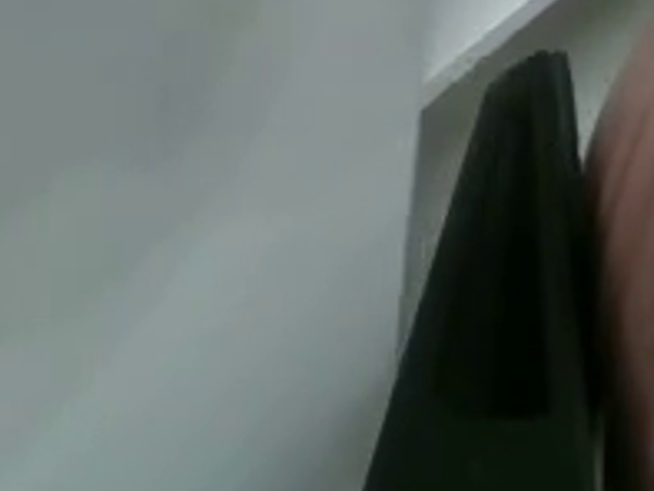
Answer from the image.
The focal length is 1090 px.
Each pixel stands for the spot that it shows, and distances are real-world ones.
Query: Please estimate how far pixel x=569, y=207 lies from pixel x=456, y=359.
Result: My estimate is 21mm.
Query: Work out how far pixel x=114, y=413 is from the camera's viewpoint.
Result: The camera is 294mm from pixel x=114, y=413.
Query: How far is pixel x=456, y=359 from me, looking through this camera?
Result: Around 87mm.
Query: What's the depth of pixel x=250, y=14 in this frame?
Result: Approximately 214mm.
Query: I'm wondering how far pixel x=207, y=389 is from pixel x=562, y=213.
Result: They're about 245mm apart.
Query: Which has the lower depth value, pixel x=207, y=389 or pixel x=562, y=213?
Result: Pixel x=562, y=213 is in front.
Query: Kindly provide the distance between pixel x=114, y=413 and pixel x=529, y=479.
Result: Around 229mm.
